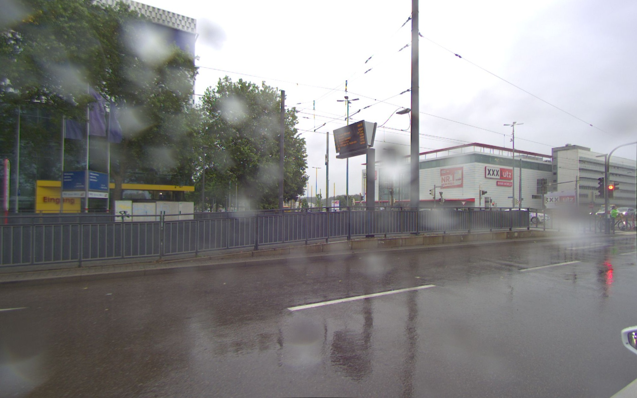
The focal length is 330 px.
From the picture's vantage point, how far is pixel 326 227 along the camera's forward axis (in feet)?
30.4

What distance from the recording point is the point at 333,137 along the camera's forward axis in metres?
11.6

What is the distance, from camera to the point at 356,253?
8996mm

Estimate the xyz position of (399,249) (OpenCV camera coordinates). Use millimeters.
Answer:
(2366, 1408, 9857)

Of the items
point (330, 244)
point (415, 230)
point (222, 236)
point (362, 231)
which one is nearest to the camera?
point (222, 236)

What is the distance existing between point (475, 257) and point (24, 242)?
44.0ft

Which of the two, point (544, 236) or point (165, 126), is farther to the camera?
point (165, 126)

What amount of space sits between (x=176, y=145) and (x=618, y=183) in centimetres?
3603

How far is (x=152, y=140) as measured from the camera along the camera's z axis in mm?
34250

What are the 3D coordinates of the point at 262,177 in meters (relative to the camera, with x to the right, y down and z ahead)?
(-7.18, -2.83, 40.02)

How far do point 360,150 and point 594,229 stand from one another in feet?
60.9

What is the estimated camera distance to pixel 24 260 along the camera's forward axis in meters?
5.85

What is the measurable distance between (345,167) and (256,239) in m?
31.2

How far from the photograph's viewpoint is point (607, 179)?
2212cm

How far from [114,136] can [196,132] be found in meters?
6.90

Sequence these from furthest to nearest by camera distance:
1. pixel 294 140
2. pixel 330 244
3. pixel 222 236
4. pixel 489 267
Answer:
pixel 294 140
pixel 489 267
pixel 330 244
pixel 222 236

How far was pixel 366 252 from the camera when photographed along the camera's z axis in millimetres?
9152

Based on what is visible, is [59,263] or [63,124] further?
[63,124]

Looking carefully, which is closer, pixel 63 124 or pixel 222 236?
pixel 222 236

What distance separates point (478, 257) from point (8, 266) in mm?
13740

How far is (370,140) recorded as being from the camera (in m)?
10.4

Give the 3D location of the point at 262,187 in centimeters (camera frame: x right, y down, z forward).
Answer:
(-683, -152, 3814)

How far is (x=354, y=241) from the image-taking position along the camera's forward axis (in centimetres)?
963
